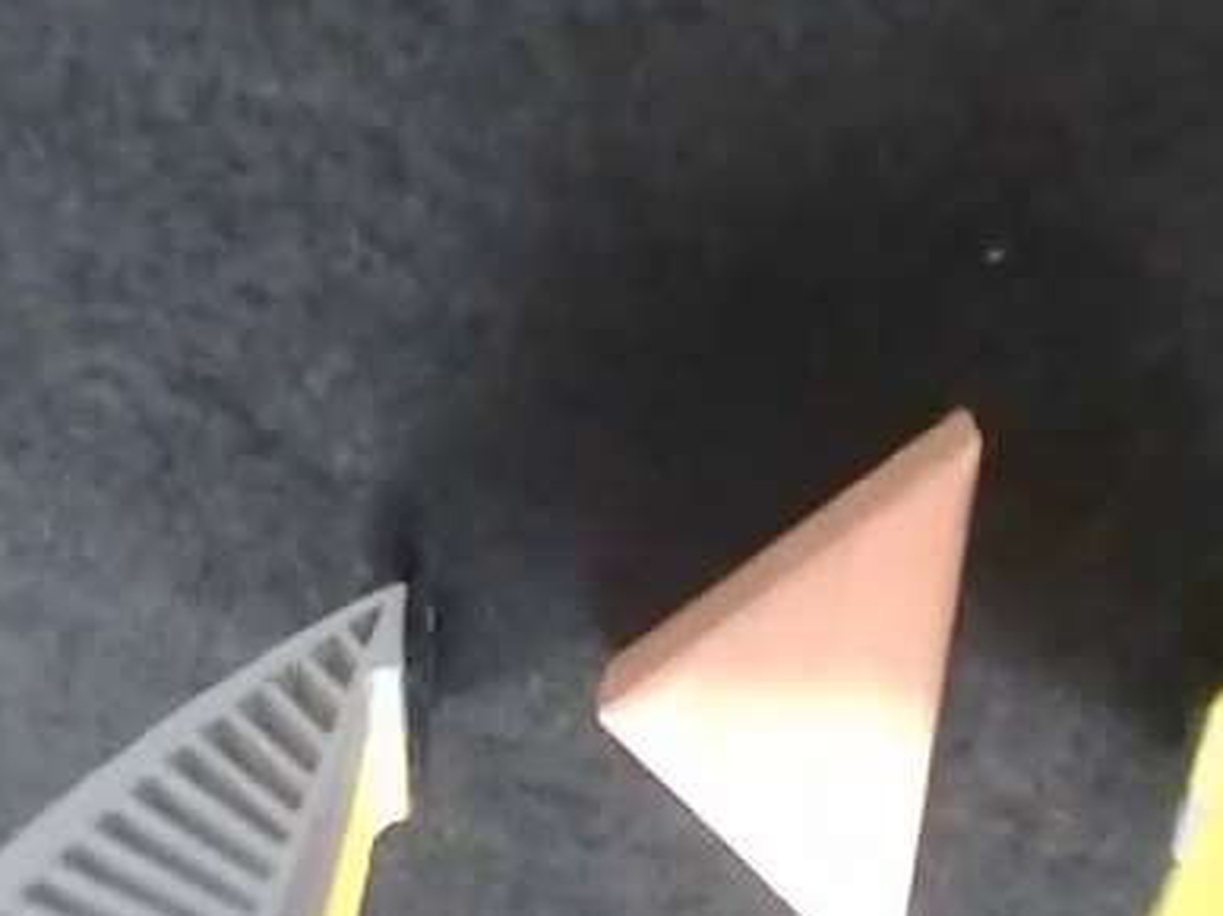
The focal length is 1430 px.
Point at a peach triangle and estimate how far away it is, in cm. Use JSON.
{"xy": [807, 677], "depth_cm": 11.1}
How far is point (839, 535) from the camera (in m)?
0.106
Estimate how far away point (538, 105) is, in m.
0.098
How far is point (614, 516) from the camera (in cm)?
11.0
